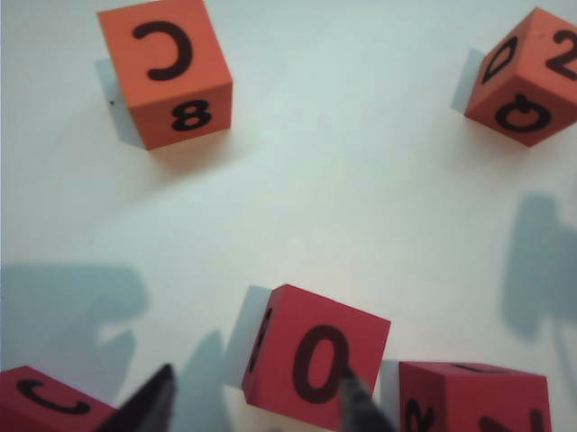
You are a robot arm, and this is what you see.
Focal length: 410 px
Suppose the red block @ (445, 396) is rotated so it points at the orange block @ (173, 74). Does it then point left or right in the camera's view?
=> Left
Which of the red block @ (445, 396) or the orange block @ (173, 74) does not have the other one to its right, from the camera's view?
=> The red block
